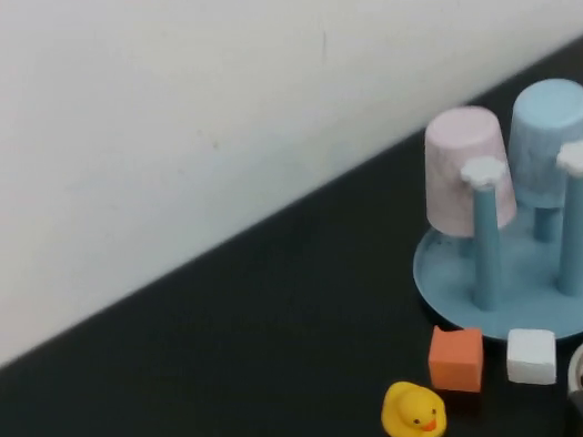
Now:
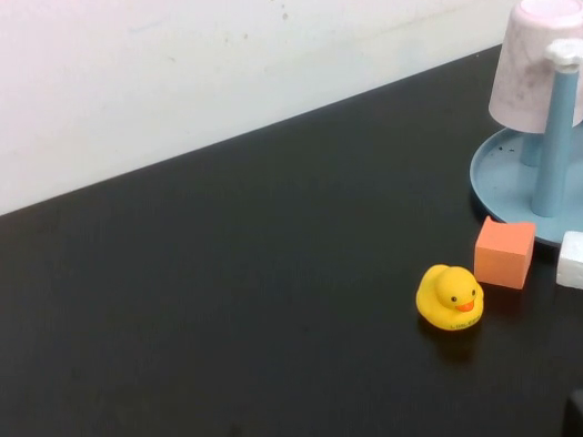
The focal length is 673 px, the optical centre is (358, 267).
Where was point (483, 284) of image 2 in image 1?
[442, 392]
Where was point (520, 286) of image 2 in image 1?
[477, 389]
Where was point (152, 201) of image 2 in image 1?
[112, 349]
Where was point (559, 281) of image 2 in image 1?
[510, 378]
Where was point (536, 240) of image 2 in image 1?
[484, 340]
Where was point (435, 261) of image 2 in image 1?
[394, 375]
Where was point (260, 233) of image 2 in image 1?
[223, 369]
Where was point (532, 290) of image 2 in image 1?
[488, 391]
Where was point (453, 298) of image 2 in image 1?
[416, 421]
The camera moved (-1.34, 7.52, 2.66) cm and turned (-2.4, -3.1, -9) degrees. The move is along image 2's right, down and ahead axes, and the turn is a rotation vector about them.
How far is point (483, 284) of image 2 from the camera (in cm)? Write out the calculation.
In image 1: (442, 392)
Lens distortion: small
Corrected for the turn = (442, 392) rotated by (2.4, 3.1, 9) degrees = (460, 378)
Disparity in y = 378 - 284 = 94 px
Pixels from centre = 378 - 267 = 111 px
Depth = (focal length × move down - pixels from centre × move ahead) / disparity = (673 × 7.52 - 111 × 2.66) / 94 = (5060.96 - 295.26) / 94 = 4765.7 / 94 = 50.7 cm
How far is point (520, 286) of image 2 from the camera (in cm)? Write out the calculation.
In image 1: (477, 389)
Lens distortion: small
Corrected for the turn = (477, 389) rotated by (2.4, 3.1, 9) degrees = (495, 381)
Disparity in y = 381 - 286 = 95 px
Pixels from centre = 381 - 267 = 114 px
Depth = (focal length × move down - pixels from centre × move ahead) / disparity = (673 × 7.52 - 114 × 2.66) / 95 = (5060.96 - 303.24) / 95 = 4757.72 / 95 = 50.1 cm
